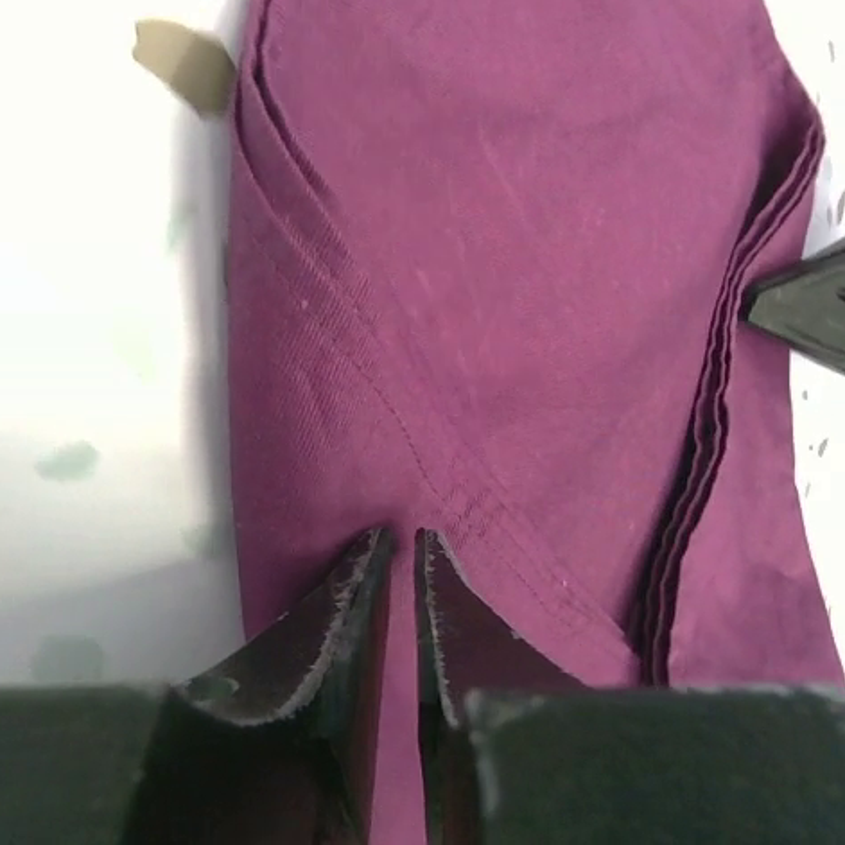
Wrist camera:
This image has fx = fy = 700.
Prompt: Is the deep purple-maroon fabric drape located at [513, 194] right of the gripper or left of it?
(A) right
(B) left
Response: A

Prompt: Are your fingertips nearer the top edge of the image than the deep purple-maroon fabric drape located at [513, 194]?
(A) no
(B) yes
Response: A

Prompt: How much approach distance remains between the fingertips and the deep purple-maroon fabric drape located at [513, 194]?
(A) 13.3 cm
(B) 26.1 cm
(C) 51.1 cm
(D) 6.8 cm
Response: D

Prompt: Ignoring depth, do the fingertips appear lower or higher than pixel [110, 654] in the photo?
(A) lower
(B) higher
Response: B

